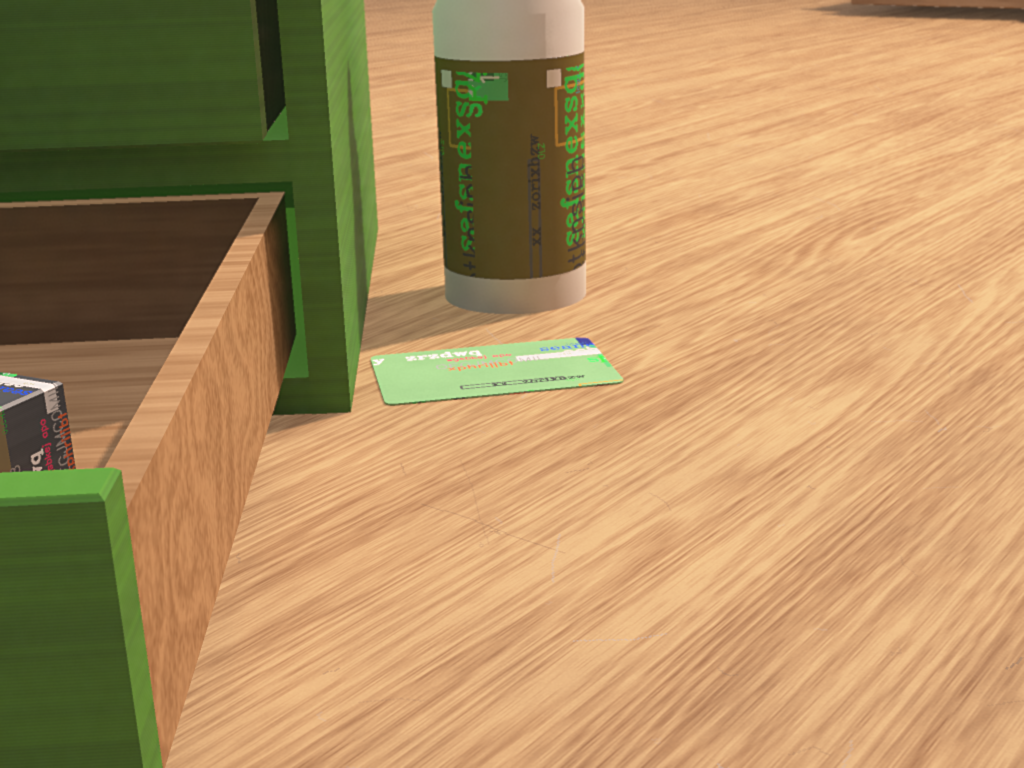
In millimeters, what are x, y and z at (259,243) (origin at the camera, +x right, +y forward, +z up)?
(-77, 404, 43)

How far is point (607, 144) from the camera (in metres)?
0.939

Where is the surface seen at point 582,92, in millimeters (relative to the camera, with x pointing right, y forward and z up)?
(29, 546, 121)

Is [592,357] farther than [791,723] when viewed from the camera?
Yes

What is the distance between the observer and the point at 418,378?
0.480 m

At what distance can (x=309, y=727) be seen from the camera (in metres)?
0.278

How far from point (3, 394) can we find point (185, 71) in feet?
0.378

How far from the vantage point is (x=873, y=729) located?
10.73 inches

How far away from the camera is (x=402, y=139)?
983 mm

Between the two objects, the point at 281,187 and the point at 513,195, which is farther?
the point at 281,187

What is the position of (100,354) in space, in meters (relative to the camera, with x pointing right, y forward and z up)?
(-0.146, 0.467, 0.010)

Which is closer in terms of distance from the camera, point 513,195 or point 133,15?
point 133,15

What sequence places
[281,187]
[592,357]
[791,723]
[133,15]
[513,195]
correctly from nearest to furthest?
[791,723] → [133,15] → [592,357] → [513,195] → [281,187]

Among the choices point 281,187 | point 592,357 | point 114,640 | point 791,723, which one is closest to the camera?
point 114,640

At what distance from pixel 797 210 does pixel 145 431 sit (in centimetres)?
53.0

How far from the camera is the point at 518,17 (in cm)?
51.5

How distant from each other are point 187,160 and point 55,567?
23.8 cm

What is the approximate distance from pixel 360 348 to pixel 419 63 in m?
1.002

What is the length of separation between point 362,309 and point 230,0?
17.1 cm

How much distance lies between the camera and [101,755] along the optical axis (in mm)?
219

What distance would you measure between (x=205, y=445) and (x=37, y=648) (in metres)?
0.093

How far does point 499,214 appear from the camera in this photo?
541 mm

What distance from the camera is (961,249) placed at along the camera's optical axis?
0.636 m
